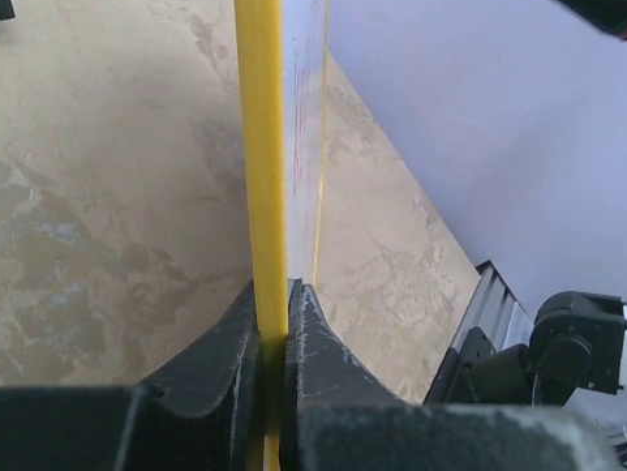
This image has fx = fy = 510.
**Question:** Which lies at the greater depth: the spot at x=434, y=343 or the spot at x=104, y=319?
**Answer:** The spot at x=434, y=343

**Question:** Need the farther of the spot at x=78, y=202 and the spot at x=236, y=367 from the camera.
**Answer:** The spot at x=78, y=202

**Question:** Please report the distance between the lens and the spot at x=166, y=458. No need to be exact.
**Answer:** Around 0.05 m

**Question:** Can you measure the spot at x=210, y=189 to the spot at x=434, y=343? No need to be exact.
**Answer:** Around 0.28 m

**Question:** distance camera the spot at x=550, y=129
No need to be exact.
**Answer:** Around 0.67 m

**Question:** Tell me if the spot at x=210, y=189 is nearer to the camera than 0.16 m. (Y/N)
**Answer:** N

**Question:** What's the as-the-crow-flies distance from the spot at x=78, y=202 to the spot at x=550, y=129? No need to be exact.
**Answer:** Around 0.61 m

